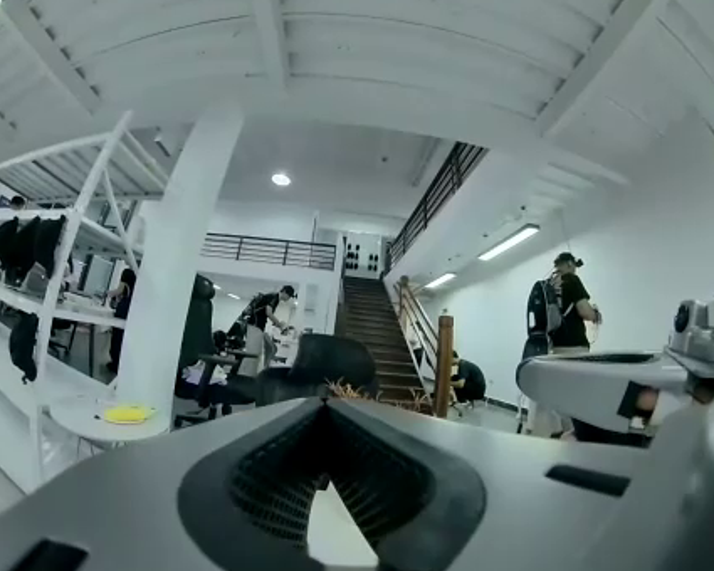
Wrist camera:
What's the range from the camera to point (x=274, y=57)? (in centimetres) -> 116.9 cm
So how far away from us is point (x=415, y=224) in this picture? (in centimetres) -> 522.5 cm
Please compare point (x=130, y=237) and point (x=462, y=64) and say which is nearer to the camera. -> point (x=130, y=237)
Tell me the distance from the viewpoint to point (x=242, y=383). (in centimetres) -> 143.9 cm
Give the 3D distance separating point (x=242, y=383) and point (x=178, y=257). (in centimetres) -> 85.2 cm
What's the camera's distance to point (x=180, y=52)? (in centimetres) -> 113.7 cm
